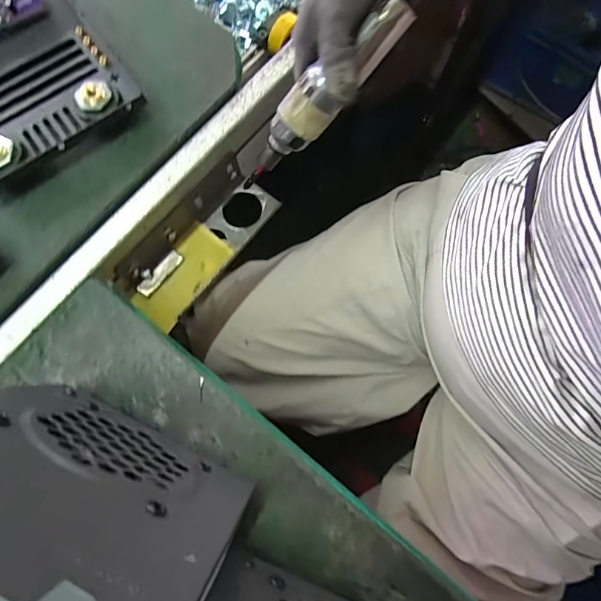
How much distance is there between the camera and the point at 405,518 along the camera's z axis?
0.469 metres

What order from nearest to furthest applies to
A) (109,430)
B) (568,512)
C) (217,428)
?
(109,430)
(217,428)
(568,512)

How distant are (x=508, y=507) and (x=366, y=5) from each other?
463 millimetres

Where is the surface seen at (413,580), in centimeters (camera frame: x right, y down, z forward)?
(7.5, 17.8, 30.2)

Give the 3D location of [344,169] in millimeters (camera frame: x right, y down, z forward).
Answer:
(133, -392, 1202)

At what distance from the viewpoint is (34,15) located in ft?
1.211

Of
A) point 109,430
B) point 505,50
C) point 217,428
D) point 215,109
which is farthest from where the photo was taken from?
point 505,50

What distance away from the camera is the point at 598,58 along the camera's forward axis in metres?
0.881

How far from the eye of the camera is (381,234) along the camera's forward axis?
47.5 cm

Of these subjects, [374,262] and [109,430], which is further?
[374,262]

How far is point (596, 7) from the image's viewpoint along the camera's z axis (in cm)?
78.7

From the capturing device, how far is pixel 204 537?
0.658 feet

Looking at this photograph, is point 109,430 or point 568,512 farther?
point 568,512

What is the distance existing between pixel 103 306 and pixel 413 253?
0.300m

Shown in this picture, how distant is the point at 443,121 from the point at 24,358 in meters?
1.136

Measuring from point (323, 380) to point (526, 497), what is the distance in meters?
0.241

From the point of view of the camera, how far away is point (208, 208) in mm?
424

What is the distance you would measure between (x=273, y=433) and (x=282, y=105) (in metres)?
0.254

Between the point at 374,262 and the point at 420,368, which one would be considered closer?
the point at 374,262

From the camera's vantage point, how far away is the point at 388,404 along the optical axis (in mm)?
564

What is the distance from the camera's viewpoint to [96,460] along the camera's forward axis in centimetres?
21.8

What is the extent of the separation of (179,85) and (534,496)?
51.0 centimetres

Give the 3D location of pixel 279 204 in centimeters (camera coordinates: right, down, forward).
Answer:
(-2.0, -9.9, 42.0)
